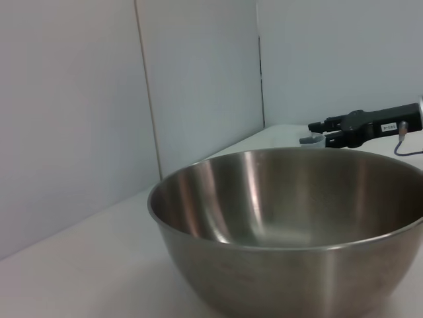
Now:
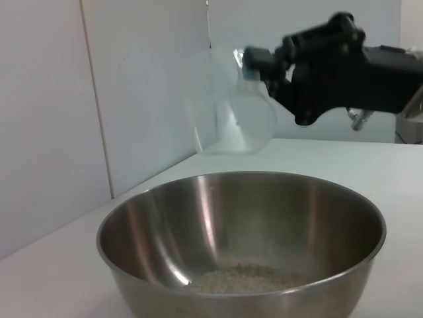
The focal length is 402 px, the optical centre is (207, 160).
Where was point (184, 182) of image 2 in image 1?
[231, 157]
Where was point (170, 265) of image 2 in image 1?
[217, 235]
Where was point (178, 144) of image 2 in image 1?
[224, 127]
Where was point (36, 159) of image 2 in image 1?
[92, 137]
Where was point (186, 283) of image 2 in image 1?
hidden
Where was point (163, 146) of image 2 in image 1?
[210, 129]
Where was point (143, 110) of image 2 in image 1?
[190, 93]
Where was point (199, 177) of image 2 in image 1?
[246, 153]
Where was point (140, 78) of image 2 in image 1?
[188, 61]
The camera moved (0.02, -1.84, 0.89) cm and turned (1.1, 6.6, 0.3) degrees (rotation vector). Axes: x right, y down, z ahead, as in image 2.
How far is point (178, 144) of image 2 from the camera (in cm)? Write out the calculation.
In image 1: (224, 127)
Lens distortion: small
Without the rotation = (224, 127) rotated by (-1.1, -6.6, -0.3) degrees = (177, 135)
Parallax in y = 135 - 144 = -9 px, too small to triangulate
Estimated depth ≈ 79.5 cm
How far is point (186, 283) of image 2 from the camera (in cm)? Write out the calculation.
In image 1: hidden, so can't triangulate
Estimated depth ≈ 38.7 cm
